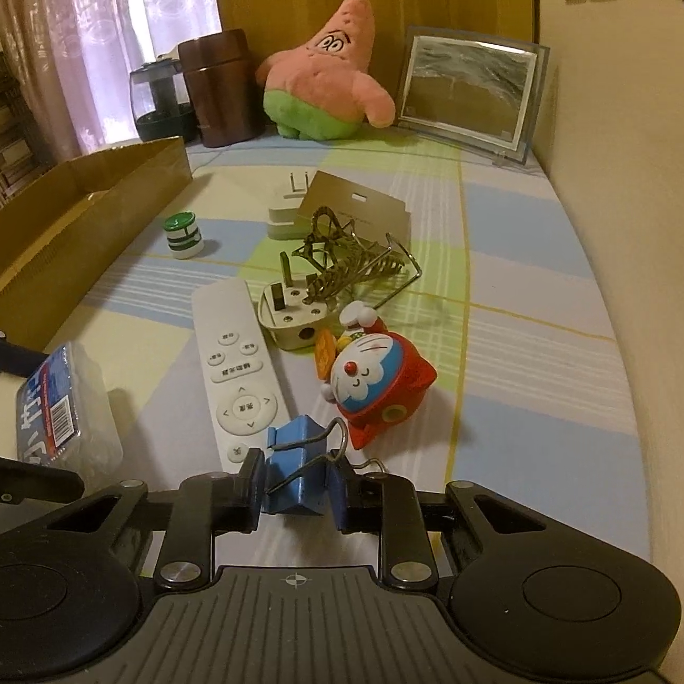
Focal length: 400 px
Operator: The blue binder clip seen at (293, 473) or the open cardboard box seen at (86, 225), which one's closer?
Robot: The blue binder clip.
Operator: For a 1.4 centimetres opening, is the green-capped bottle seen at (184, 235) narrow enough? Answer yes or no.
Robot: No.
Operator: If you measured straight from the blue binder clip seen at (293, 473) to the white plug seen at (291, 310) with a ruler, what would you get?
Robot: Approx. 12.3 centimetres.
